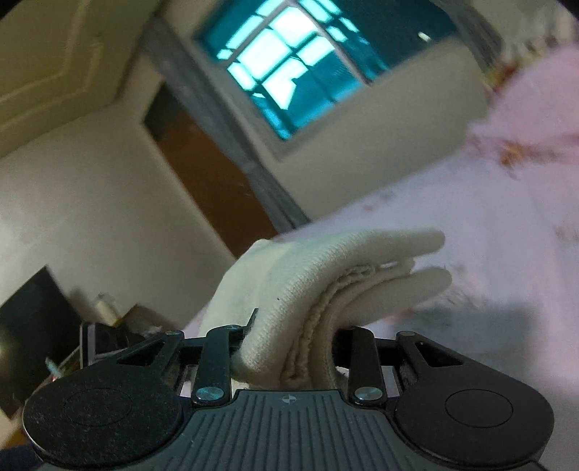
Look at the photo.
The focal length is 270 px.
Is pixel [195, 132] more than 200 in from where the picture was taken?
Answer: Nope.
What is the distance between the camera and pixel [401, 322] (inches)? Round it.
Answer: I'd say 13 in.
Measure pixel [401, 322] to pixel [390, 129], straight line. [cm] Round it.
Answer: About 149 cm apart.
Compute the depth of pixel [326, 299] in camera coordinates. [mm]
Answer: Its depth is about 97 mm.
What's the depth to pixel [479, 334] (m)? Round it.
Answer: About 0.23 m from the camera.
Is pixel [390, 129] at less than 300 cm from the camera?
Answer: Yep.
